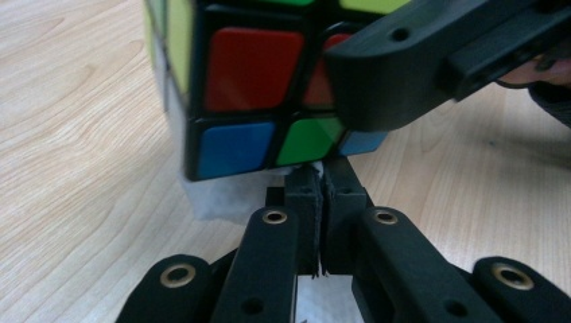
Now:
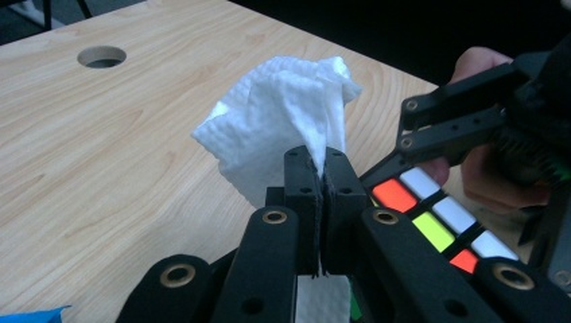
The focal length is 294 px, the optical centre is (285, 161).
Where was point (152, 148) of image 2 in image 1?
[67, 60]
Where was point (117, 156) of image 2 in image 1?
[17, 67]
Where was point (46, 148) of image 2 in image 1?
out of view
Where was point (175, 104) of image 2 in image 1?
[109, 13]
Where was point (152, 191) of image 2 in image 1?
[55, 108]
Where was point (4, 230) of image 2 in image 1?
out of view
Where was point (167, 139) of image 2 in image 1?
[90, 51]
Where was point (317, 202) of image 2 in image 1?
on the gripper
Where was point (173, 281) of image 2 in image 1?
on the gripper
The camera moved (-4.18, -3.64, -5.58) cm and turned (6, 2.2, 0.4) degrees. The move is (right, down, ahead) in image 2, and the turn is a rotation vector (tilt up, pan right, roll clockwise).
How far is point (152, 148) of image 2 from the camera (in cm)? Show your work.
In image 1: (67, 60)
Lens distortion: small
Without the rotation = (67, 60) rotated by (-6, -2.2, -0.4) degrees = (55, 92)
Disparity in x = 55 - 152 = -97 px
Pixels from centre = 55 - 285 = -230 px
Depth = (focal length * move right - pixels from centre * move ahead) / disparity = (294 * (-4.18) - (-230) * (-5.58)) / (-97) = (-1228.92 - 1283.4) / (-97) = -2512.32 / (-97) = 25.9 cm
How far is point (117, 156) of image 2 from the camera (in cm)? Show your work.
In image 1: (17, 67)
Lens distortion: small
Without the rotation = (17, 67) rotated by (-6, -2.2, -0.4) degrees = (3, 99)
Disparity in x = 3 - 117 = -114 px
Pixels from centre = 3 - 285 = -282 px
Depth = (focal length * move right - pixels from centre * move ahead) / disparity = (294 * (-4.18) - (-282) * (-5.58)) / (-114) = (-1228.92 - 1573.56) / (-114) = -2802.48 / (-114) = 24.6 cm
